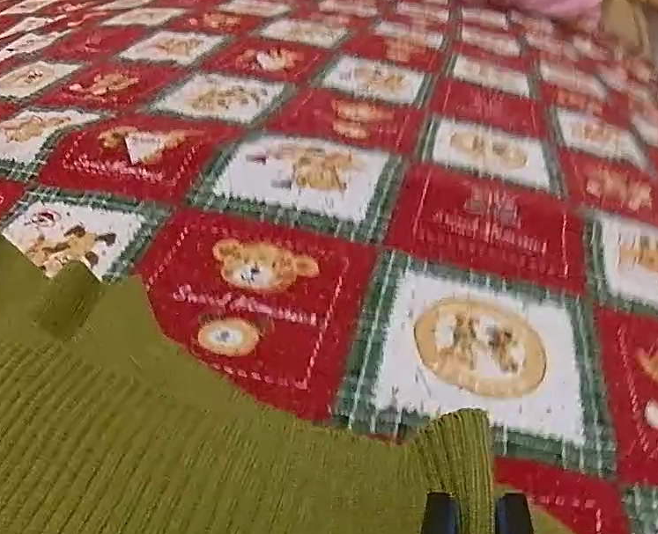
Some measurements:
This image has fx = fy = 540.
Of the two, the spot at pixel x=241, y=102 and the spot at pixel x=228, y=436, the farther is the spot at pixel x=241, y=102.
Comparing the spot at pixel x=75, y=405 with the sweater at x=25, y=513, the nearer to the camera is the sweater at x=25, y=513.
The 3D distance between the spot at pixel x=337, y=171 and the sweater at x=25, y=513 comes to 205 mm.
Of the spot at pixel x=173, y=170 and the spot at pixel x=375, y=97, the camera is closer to the spot at pixel x=173, y=170.
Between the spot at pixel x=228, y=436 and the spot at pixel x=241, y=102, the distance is 260 mm.
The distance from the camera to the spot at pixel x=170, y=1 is 601 mm.
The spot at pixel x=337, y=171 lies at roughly 267 mm from the camera.
